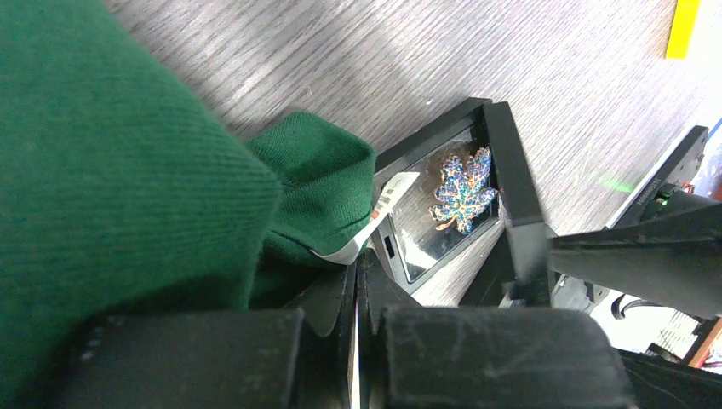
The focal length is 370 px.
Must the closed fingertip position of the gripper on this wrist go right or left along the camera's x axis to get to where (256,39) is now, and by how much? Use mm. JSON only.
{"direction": "left", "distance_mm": 25}

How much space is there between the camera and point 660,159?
0.342 m

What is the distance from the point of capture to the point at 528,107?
18.7 cm

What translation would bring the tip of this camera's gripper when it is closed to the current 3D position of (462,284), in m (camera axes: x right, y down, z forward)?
(0.063, 0.028, 0.067)

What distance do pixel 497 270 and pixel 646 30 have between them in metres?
0.181

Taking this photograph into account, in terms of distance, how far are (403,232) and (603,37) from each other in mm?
167

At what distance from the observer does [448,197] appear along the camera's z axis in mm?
156

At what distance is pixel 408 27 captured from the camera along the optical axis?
0.127m

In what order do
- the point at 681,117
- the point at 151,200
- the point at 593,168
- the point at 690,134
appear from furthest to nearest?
the point at 690,134 > the point at 681,117 > the point at 593,168 > the point at 151,200

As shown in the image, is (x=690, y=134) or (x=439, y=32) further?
(x=690, y=134)

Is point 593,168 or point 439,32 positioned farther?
point 593,168

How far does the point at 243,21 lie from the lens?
97mm

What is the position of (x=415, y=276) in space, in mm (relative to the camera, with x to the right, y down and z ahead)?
(24, 31, 162)

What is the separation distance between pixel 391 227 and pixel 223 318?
0.115m

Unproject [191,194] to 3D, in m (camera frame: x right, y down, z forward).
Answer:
(-0.030, -0.002, 0.064)

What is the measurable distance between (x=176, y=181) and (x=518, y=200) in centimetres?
11.6

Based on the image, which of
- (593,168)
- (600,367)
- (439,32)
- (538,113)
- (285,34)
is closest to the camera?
(600,367)

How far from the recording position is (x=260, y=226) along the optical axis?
0.078 m

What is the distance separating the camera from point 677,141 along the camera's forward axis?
0.353 m

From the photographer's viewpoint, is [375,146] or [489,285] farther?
[489,285]

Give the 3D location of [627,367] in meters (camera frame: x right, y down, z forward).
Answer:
(0.070, 0.043, 0.095)

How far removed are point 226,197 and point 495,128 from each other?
11.5cm

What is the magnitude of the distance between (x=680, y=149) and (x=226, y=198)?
444 mm

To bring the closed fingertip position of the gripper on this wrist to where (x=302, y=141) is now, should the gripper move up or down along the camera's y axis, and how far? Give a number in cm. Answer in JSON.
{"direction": "up", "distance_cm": 3.9}

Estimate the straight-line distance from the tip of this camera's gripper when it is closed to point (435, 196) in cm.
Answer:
4.1

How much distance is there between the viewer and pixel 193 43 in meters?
0.092

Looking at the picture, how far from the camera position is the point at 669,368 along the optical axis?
0.089m
